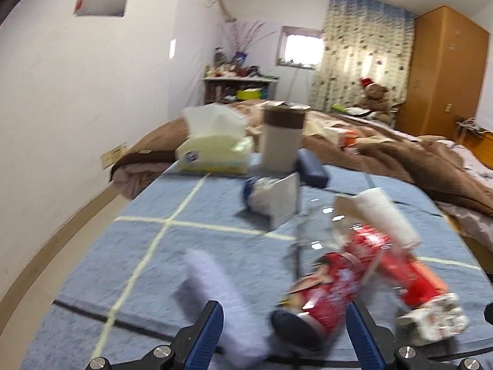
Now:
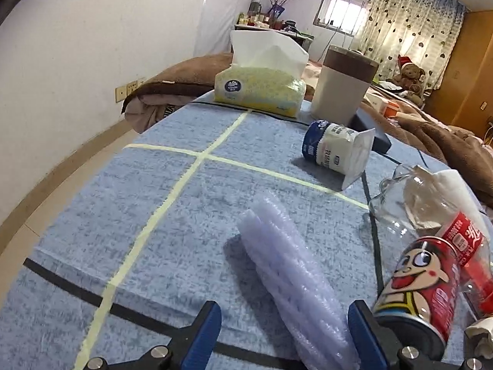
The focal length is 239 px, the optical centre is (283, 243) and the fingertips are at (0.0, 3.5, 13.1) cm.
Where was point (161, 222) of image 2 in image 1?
[143, 270]
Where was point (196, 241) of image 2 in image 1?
[164, 280]
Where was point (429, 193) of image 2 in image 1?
[349, 215]
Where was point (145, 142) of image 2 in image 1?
[128, 214]
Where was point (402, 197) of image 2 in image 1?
[329, 224]
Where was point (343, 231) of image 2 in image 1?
[270, 261]
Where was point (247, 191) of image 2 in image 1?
[199, 243]
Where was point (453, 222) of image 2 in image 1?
[354, 236]
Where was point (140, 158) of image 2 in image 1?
[125, 228]
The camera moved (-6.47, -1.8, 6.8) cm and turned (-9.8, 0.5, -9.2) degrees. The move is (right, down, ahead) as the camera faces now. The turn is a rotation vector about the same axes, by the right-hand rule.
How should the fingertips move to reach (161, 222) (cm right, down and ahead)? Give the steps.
Match in image 1: (143, 270)
Lens distortion: too large to triangulate
Depth by eye ≈ 14.5 cm
Right of the camera ≈ -8.2 cm
Down from the camera ≈ -1.5 cm
Offset = (right, down, depth) - fingertips = (-8.2, -1.5, 14.5) - (0.0, 3.5, 13.1) = (-8.2, -5.0, 1.4) cm
If I closed now, would that point be between the fingertips? no
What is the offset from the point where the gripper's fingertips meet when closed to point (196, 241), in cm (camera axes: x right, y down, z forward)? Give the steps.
Match in image 1: (164, 280)
Lens distortion: too large to triangulate
Depth by eye ≈ 14.3 cm
Right of the camera ≈ -5.5 cm
Down from the camera ≈ -0.2 cm
Offset = (right, down, depth) - fingertips = (-5.5, -0.2, 14.3) - (0.0, 3.5, 13.1) = (-5.5, -3.7, 1.2) cm
If I closed now, would that point be between the fingertips? no
